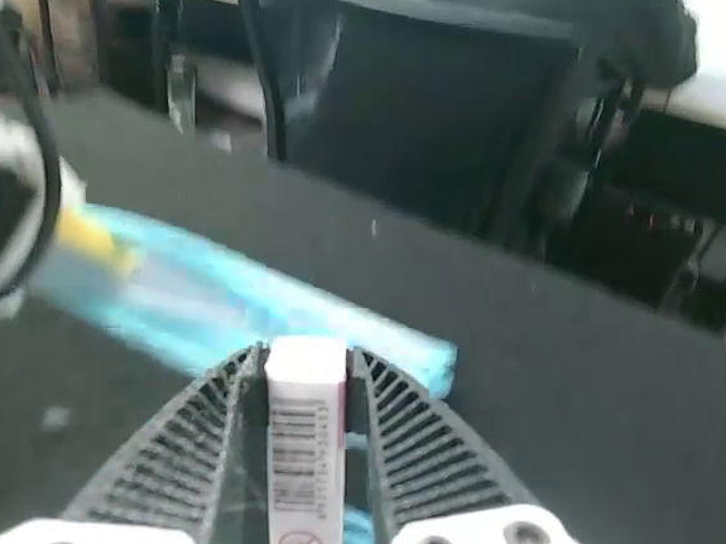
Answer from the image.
Question: Check if the eraser at (303, 434) is closer to camera than point (551, 451).
Answer: Yes

Question: Check if point (101, 504) is closer to camera than point (29, 470).
Answer: Yes

Question: Check if point (539, 318) is closer to camera than point (520, 87).
Answer: Yes

